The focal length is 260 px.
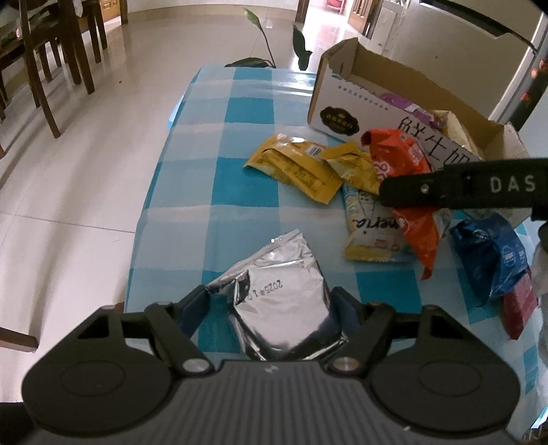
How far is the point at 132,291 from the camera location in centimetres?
15.6

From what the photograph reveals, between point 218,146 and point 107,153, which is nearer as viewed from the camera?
point 218,146

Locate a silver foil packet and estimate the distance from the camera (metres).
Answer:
[284, 291], 0.128 metres

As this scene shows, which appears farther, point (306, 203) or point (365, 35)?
point (365, 35)

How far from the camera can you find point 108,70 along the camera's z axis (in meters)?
0.90

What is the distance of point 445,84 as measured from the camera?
1.563 feet

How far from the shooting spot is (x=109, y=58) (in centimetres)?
100.5

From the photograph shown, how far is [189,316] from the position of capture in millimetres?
109

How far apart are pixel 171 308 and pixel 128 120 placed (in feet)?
2.65

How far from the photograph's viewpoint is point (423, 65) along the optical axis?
0.56 meters

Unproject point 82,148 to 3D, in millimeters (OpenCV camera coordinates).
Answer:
(-577, -249, 591)

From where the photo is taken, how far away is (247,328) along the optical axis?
0.12m

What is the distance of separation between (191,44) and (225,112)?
1334 millimetres

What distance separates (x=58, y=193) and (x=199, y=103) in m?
0.53

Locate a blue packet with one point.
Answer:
(493, 257)

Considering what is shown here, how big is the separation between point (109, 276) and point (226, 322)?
1.310ft

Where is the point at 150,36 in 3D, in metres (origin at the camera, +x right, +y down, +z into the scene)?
(-0.838, -1.346, 1.237)

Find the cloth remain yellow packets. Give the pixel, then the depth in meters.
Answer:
(298, 168), 0.206 meters

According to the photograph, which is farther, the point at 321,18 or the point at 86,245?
the point at 321,18

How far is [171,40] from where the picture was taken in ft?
3.85
